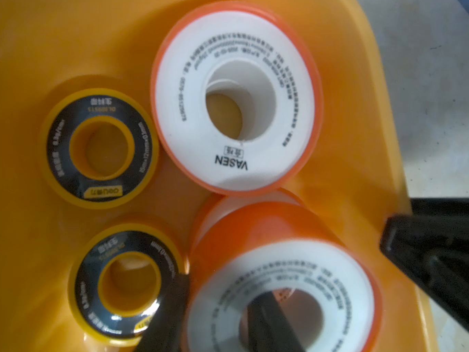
**Give me the width of the white sealing tape roll seen at 231,52, please.**
6.9 centimetres.

**Which one is more in the foreground, the orange-rimmed roll seen at 270,248 or the white sealing tape roll seen at 231,52?**
The orange-rimmed roll.

